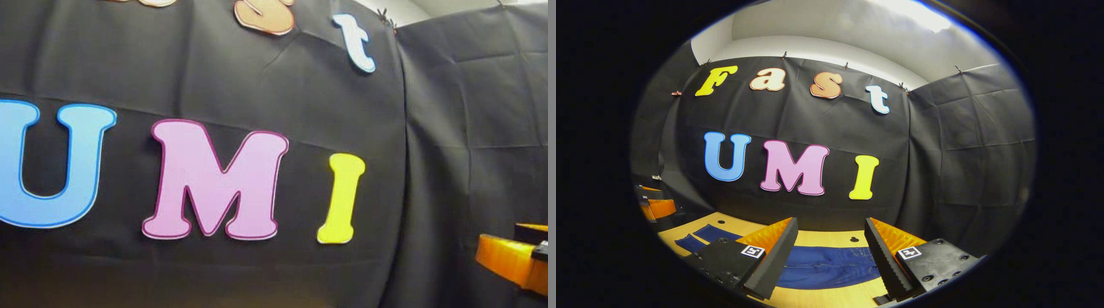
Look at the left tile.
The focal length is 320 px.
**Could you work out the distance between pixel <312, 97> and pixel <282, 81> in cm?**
11.8

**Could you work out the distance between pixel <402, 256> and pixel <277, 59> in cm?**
100.0

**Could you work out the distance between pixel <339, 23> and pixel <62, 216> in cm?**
121.6

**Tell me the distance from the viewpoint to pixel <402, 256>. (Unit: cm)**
120.3

